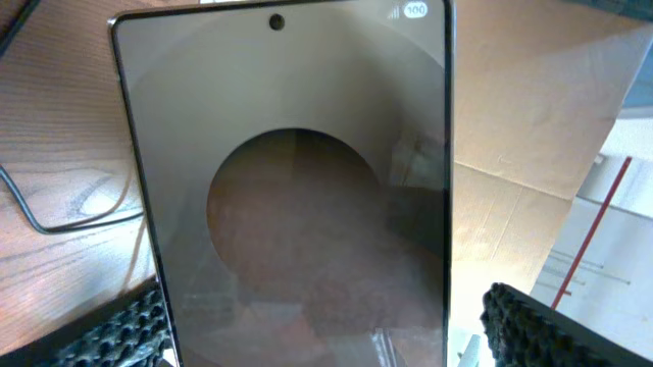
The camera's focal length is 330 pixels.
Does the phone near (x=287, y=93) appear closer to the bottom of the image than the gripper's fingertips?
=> No.
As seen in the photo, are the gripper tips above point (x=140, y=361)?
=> Yes.
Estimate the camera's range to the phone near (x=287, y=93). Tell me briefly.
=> Approximately 8.0cm.
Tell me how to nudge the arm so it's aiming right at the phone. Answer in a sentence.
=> Adjust 0.9cm left and 5.7cm up.
